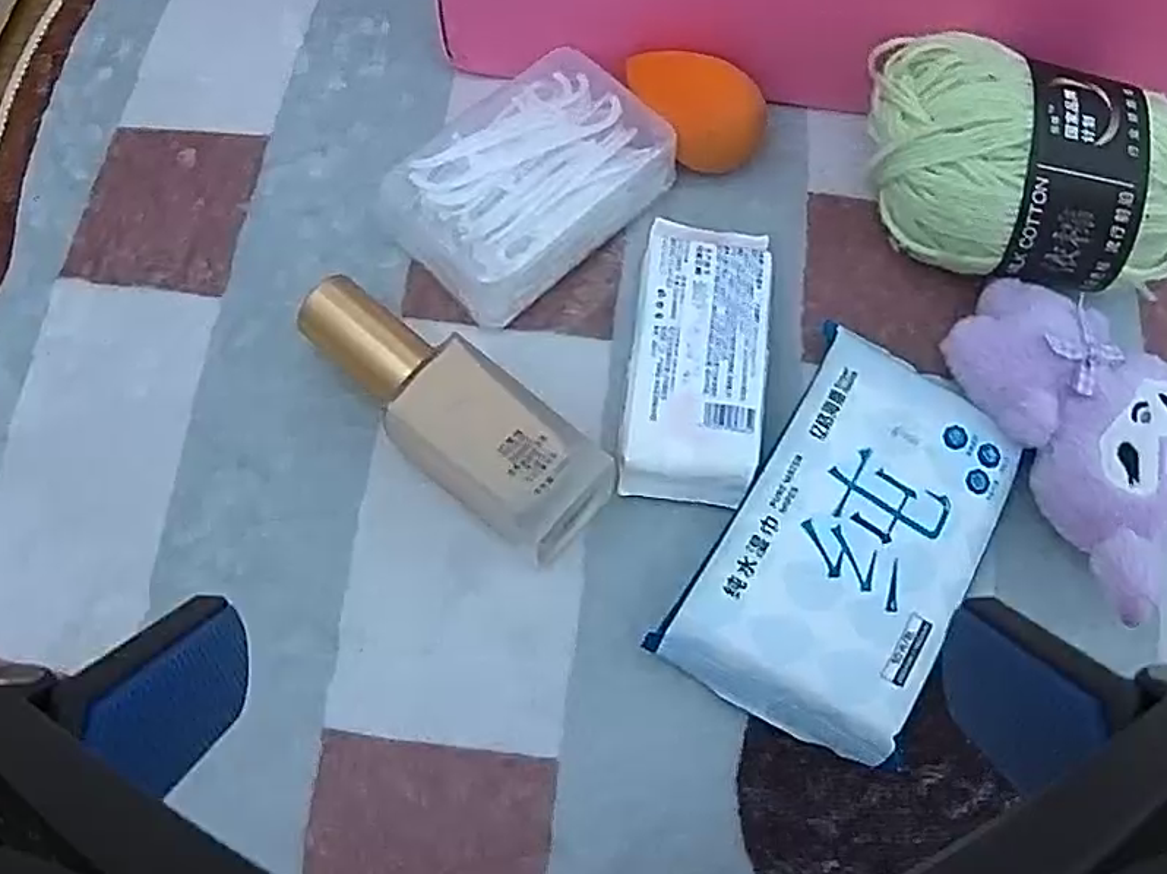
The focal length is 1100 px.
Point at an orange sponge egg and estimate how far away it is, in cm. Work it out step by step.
Location: (695, 108)
Edge pixels: (669, 50), (744, 164)
Apparent size = sqrt((744 - 669)**2 + (164 - 50)**2) = 136 px
Actual size ~ 4.8 cm
Distance from the camera = focal length * actual size / apparent size = 1100 * 4.8 / 136 = 38.8 cm
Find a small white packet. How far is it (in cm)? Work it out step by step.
Location: (695, 369)
Edge pixels: (685, 504), (699, 228)
Apparent size = sqrt((699 - 685)**2 + (504 - 228)**2) = 276 px
Actual size ~ 9.0 cm
Distance from the camera = focal length * actual size / apparent size = 1100 * 9.0 / 276 = 35.9 cm
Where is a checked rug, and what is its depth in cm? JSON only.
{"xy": [426, 792], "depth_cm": 29.7}
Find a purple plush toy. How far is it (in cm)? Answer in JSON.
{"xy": [1110, 418], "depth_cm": 31.2}
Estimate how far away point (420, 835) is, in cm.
29.1
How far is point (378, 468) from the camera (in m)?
0.339
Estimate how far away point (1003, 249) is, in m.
0.337
